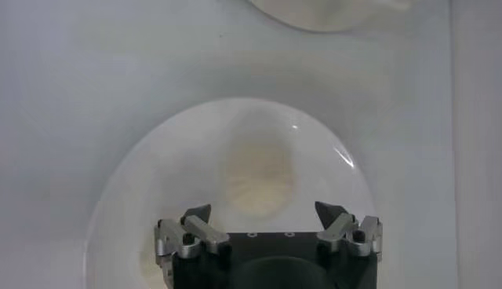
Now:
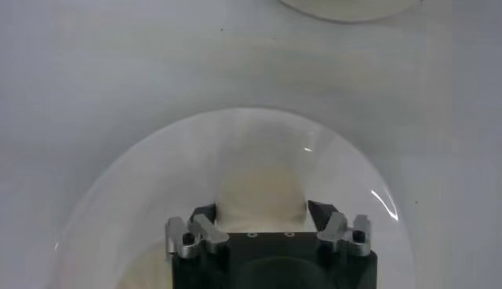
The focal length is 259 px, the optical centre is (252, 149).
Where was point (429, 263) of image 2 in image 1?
[390, 225]
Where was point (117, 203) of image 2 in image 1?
[140, 177]
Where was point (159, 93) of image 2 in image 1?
[170, 88]
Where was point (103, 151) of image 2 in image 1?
[123, 137]
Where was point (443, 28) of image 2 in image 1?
[393, 39]
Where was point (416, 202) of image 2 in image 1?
[378, 176]
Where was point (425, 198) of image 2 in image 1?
[385, 173]
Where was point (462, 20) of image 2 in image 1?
[406, 34]
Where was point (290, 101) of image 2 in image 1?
[277, 96]
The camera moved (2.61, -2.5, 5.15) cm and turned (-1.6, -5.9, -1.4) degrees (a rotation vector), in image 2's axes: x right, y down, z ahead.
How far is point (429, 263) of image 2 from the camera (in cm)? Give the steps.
In image 1: (390, 225)
Lens distortion: small
With the camera's turn undone = (390, 225) rotated by (1.6, 5.9, 1.4) degrees = (423, 226)
Disparity in y = 226 - 263 = -37 px
Pixels from centre = 226 - 149 = 77 px
Depth = (focal length × move down - pixels from centre × move ahead) / disparity = (259 × (-2.5) - 77 × 5.15) / (-37) = (-647.5 - 396.55) / (-37) = -1044.05 / (-37) = 28.2 cm
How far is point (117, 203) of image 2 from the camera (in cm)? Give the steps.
In image 1: (140, 177)
Lens distortion: small
With the camera's turn undone = (140, 177) rotated by (1.6, 5.9, 1.4) degrees = (170, 166)
Disparity in x = 170 - 117 = 53 px
Pixels from centre = 170 - 252 = -82 px
Depth = (focal length × move right - pixels from centre × move ahead) / disparity = (259 × 2.61 - (-82) × 5.15) / 53 = (675.99 - (-422.3)) / 53 = 1098.29 / 53 = 20.7 cm
